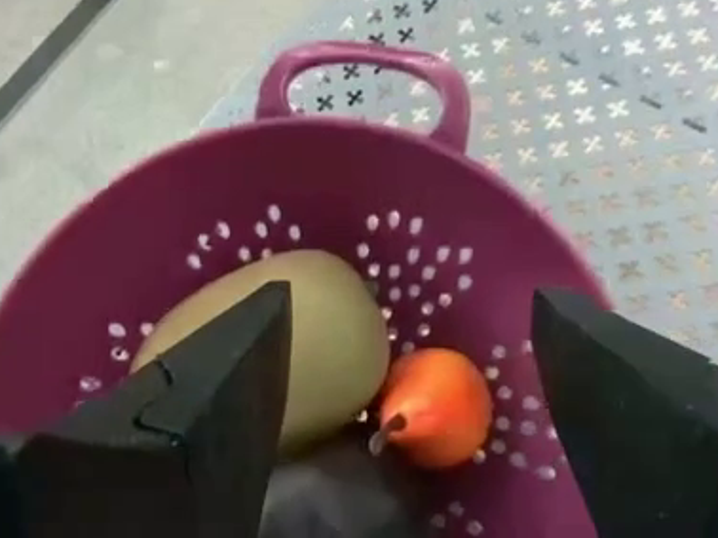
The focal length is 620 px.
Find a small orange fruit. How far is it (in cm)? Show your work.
Position in the image: (432, 407)
Opposite edges: (435, 348), (435, 468)
Apparent span = 468 − 348 = 120 px
Real span ≈ 3.2 cm
Depth = focal length × real span ÷ apparent span = 620 × 3.2 ÷ 120 = 16.5 cm
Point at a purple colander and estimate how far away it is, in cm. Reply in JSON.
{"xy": [126, 310], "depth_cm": 16.4}
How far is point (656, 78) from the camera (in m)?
0.210
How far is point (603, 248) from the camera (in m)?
0.194
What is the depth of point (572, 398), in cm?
9.0
